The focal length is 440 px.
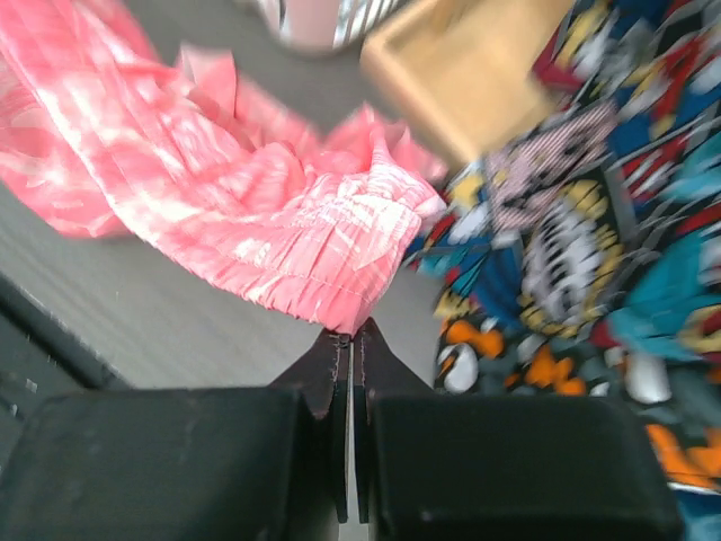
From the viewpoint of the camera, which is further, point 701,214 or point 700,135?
point 700,135

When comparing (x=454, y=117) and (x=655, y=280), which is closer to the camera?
(x=655, y=280)

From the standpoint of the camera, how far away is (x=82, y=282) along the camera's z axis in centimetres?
45.8

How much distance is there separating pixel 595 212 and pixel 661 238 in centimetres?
9.1

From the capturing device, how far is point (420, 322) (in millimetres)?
497

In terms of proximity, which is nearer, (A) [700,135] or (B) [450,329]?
(A) [700,135]

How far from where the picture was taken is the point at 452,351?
0.484 metres

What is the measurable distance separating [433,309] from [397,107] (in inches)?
9.29

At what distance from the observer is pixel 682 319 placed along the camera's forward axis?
0.770 ft

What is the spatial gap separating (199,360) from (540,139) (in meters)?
0.431

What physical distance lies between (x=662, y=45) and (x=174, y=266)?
0.514m

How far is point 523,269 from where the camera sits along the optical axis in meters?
0.423

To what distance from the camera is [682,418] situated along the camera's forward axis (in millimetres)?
285

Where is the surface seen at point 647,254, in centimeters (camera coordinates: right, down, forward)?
(18.1, -1.0, 27.8)

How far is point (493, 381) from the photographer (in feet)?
1.464

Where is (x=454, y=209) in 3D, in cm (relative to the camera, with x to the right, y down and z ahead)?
(9.8, -6.5, 46.8)

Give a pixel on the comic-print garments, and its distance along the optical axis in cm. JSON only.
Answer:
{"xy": [563, 248], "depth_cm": 35.6}

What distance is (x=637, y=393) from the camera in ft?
1.035
